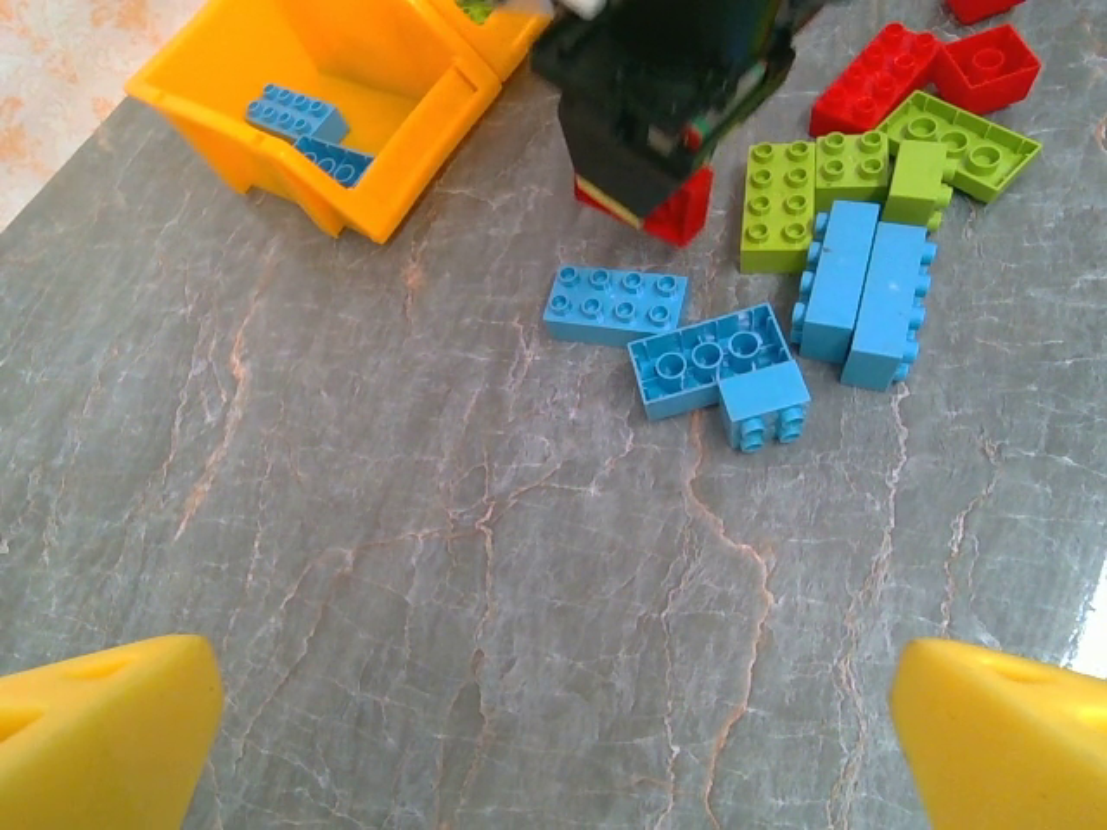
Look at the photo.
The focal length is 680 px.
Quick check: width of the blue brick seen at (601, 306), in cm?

about 3.7 cm

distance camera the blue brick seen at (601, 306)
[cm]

about 31.7 cm

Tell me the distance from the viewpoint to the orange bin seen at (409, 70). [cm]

about 41.2 cm

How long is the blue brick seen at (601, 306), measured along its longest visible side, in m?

about 0.064 m

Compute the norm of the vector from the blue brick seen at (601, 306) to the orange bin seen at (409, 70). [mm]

about 216 mm

